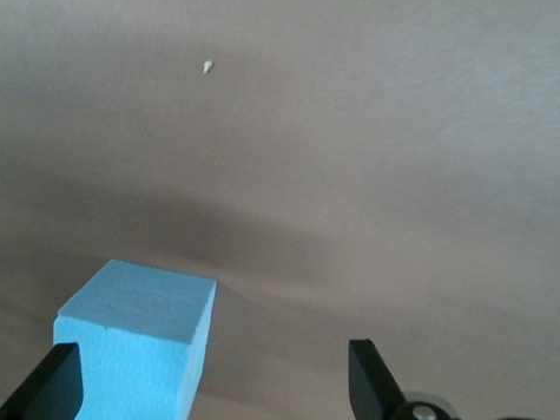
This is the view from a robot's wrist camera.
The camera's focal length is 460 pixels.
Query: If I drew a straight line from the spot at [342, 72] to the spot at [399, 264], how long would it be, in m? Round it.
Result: Approximately 0.10 metres.
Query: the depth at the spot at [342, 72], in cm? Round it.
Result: Approximately 21 centimetres.
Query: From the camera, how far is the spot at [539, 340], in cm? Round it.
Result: Approximately 24 centimetres.
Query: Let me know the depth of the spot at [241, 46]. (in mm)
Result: Approximately 206 millimetres.
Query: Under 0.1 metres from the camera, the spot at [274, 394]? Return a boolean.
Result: False
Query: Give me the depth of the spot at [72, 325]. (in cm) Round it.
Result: Approximately 18 centimetres.
